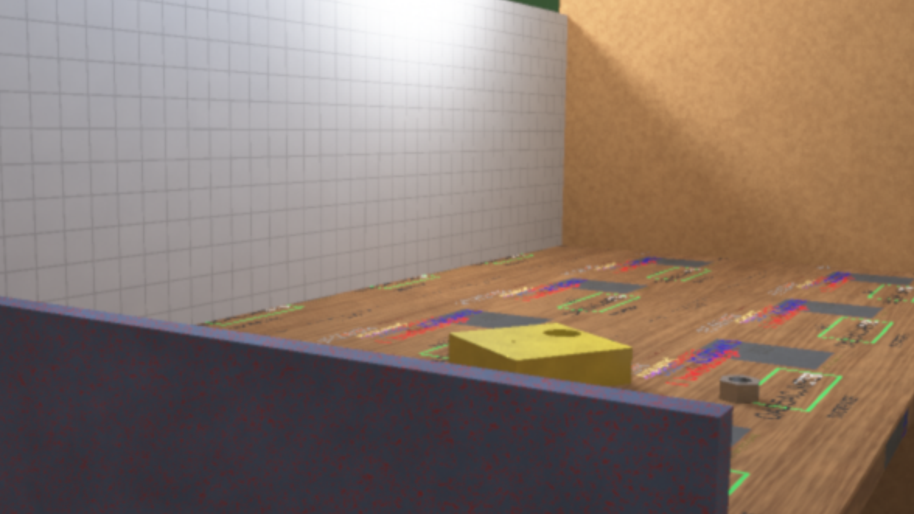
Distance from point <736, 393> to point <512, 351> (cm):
23.5
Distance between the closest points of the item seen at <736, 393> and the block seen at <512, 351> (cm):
9.8
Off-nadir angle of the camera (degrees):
83
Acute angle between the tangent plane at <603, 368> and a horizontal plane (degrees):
90
